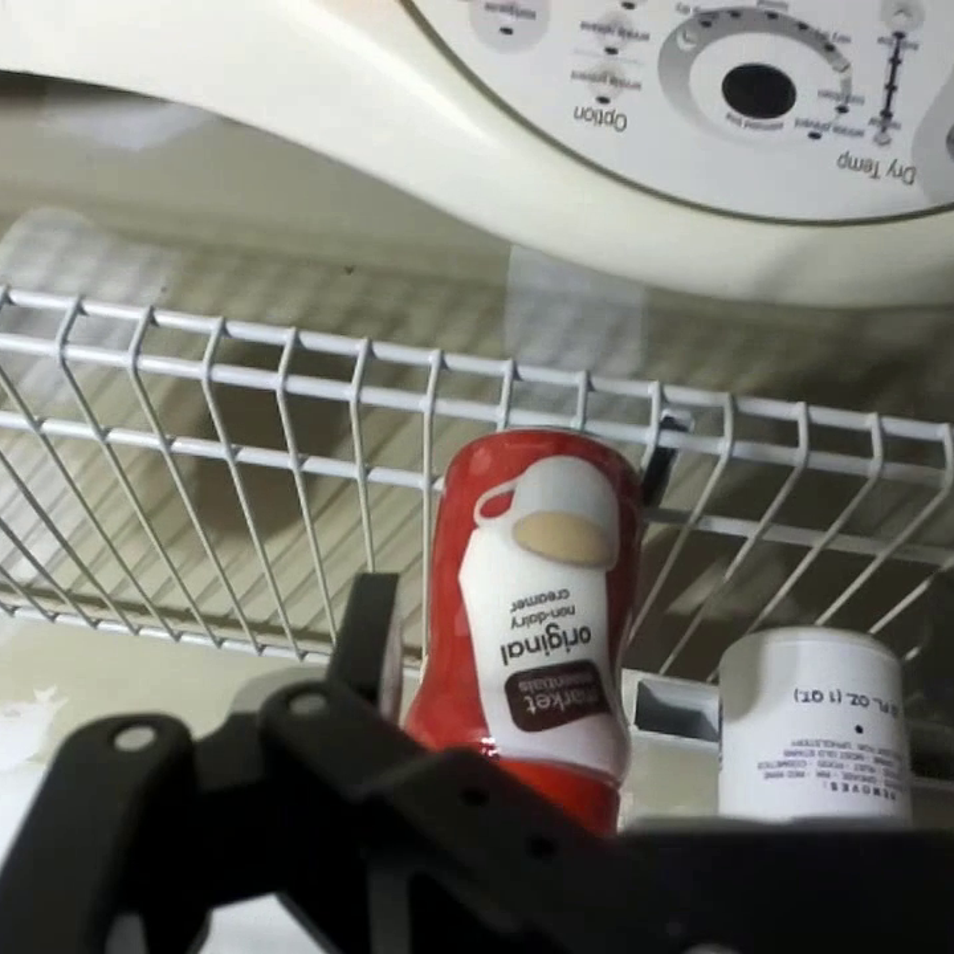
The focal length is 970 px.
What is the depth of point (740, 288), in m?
0.46
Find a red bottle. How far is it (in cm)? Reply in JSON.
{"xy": [534, 545], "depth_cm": 29.0}
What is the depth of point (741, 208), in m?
0.44
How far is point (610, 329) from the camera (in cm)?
74.4
